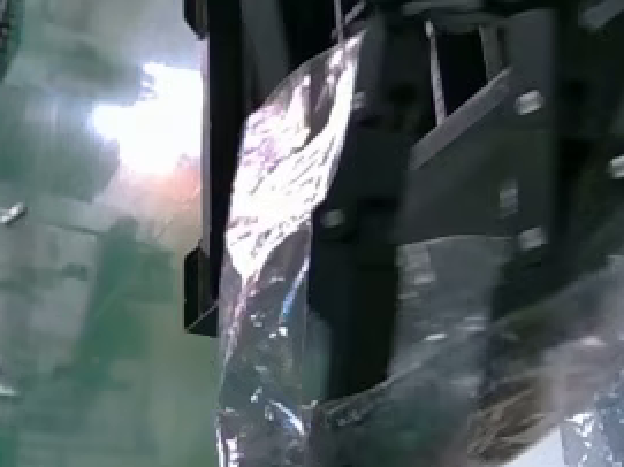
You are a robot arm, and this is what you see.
Pixel (171, 415) to pixel (33, 219), how far (m)?
Answer: Roughly 2.49 m.
Say the depth of pixel (33, 219). Measure in m.
Answer: 5.12 m or so.
distance from camera to pixel (139, 49) (m)?
Answer: 4.09 m from the camera.
Depth comparison between pixel (171, 415) and pixel (31, 318): which is farther?
Answer: I think pixel (31, 318).
